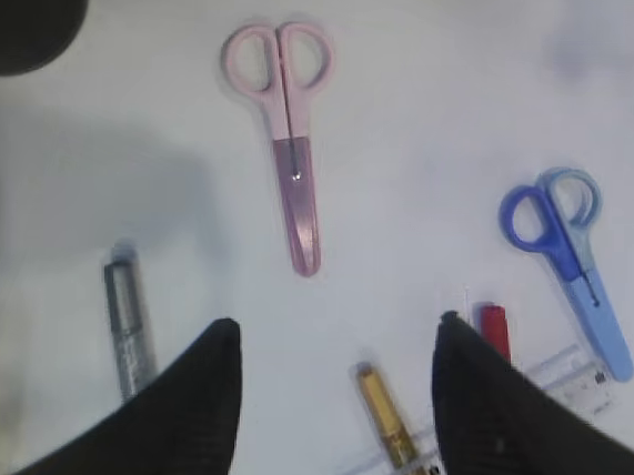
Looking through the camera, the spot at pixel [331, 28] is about 26.9 cm away.
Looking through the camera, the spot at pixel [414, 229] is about 28.5 cm away.
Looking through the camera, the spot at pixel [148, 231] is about 27.0 cm away.
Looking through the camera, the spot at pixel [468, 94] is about 28.0 cm away.
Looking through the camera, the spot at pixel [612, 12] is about 28.4 cm away.
